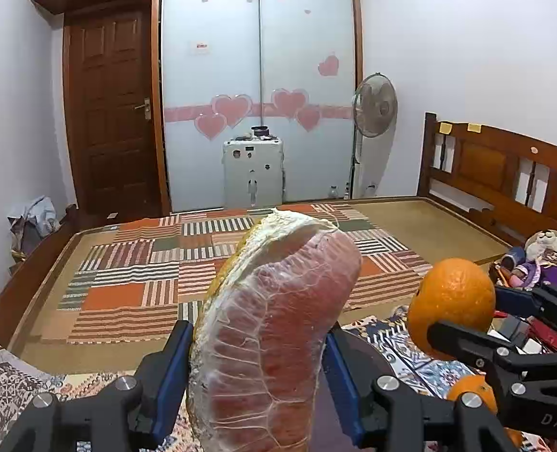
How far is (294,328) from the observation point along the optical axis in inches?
3.93

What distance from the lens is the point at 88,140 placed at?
85.80 inches

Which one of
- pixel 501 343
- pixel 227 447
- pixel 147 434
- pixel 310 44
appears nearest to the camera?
pixel 147 434

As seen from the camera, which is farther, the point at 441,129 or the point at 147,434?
the point at 441,129

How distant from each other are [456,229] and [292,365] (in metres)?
1.39

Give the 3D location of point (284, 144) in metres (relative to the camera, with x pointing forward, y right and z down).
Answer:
(2.153, 0.048, -0.609)

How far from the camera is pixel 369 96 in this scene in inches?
64.84

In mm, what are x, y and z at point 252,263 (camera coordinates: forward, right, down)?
(106, -9, 13)

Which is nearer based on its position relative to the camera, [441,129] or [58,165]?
[441,129]

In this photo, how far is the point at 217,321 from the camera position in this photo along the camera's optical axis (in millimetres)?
97

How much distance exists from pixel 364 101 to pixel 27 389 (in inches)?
75.65

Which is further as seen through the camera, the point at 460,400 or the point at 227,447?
the point at 227,447

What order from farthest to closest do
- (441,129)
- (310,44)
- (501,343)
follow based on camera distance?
(310,44), (441,129), (501,343)

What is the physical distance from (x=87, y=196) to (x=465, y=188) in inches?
116.40

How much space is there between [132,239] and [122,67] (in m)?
1.94

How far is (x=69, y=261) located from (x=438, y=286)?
1120 mm

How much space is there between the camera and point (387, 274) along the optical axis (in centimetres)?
84.5

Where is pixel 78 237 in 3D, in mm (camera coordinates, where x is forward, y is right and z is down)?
(1061, -860, 34)

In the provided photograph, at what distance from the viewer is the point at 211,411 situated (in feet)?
0.29

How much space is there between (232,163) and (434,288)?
1.69 m

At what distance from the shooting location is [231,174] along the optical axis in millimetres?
1772

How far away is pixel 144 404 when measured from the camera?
0.07 meters

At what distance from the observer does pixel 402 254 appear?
96.9cm
